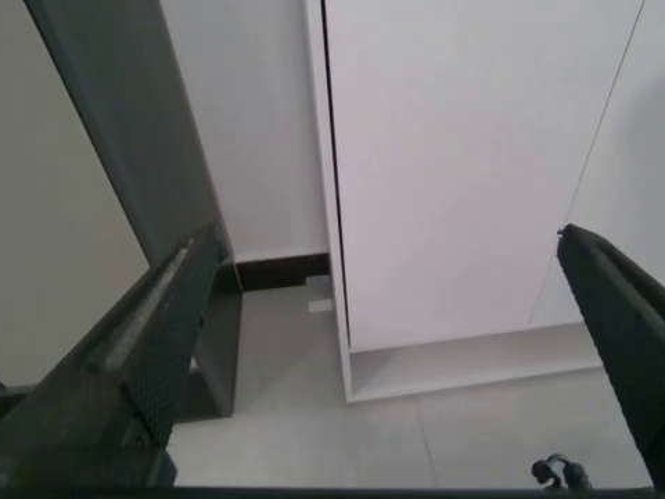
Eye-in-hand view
Say whether pixel [252, 183] is located less than 30 cm from the camera that shot this. True or false? False
Which one is closer to the lens, pixel [531, 121] or pixel [557, 351], in this image? Pixel [531, 121]
For this image, determine the depth of pixel [335, 49]. No need to be exact. About 25 cm
Between pixel [557, 351] and pixel [531, 121], how far is it? No need to be exact. About 33 cm
Where along the depth axis is pixel [262, 154], counting from the camera? No need to be exact. About 53 cm
How far does pixel [396, 422] sit from pixel [335, 49]? No need to be exact. About 40 cm
